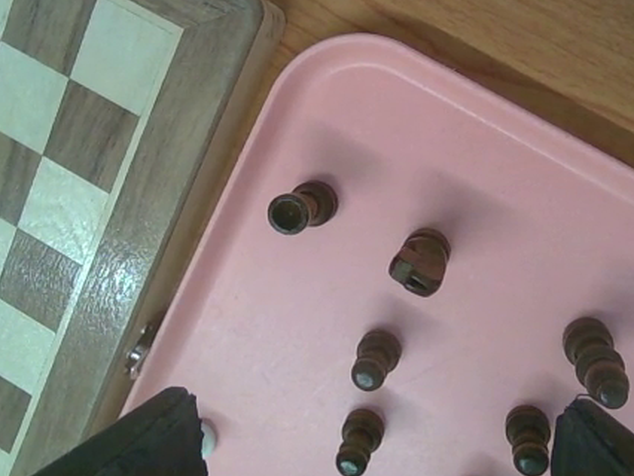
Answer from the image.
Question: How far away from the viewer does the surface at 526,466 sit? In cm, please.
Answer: 18.5 cm

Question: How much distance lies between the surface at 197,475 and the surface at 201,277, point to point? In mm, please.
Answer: 138 mm

